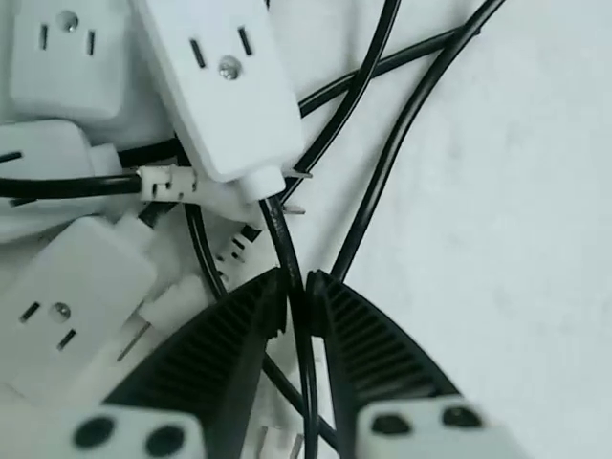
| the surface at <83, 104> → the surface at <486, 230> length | 14 centimeters |
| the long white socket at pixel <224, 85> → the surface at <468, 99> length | 10 centimeters |
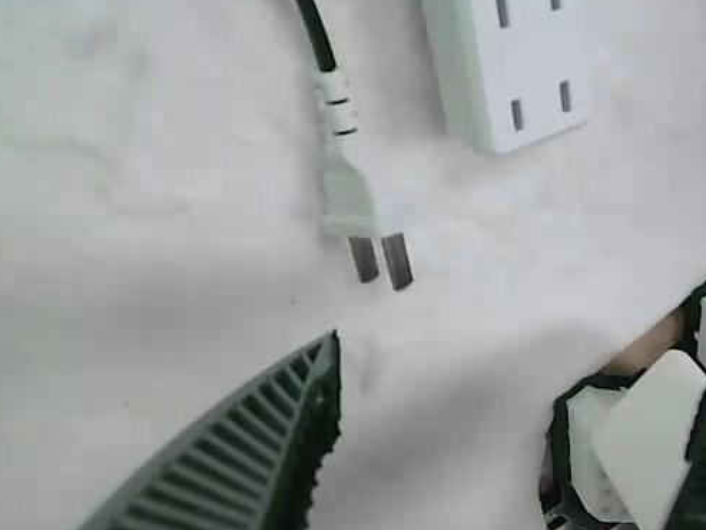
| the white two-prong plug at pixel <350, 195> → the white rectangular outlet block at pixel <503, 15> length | 6 centimeters |
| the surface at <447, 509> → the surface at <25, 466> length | 14 centimeters |
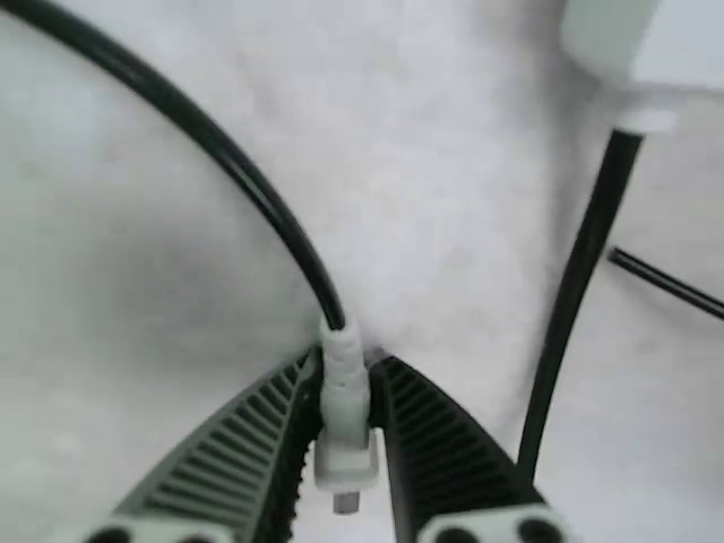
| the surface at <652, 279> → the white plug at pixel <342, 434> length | 8 centimeters |
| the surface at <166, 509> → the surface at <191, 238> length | 5 centimeters |
